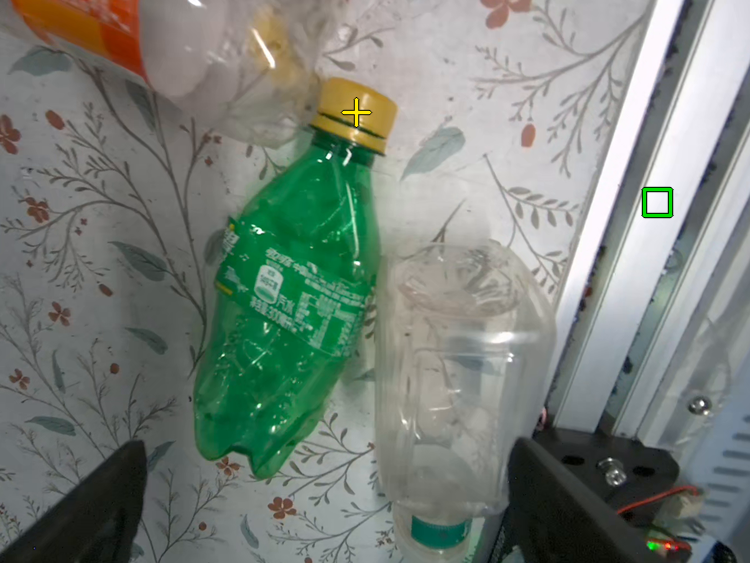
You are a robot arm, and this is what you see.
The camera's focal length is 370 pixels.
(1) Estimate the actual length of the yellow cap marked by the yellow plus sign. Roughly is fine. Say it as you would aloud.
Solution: Three centimetres.
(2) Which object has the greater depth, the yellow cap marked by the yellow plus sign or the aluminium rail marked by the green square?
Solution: The aluminium rail.
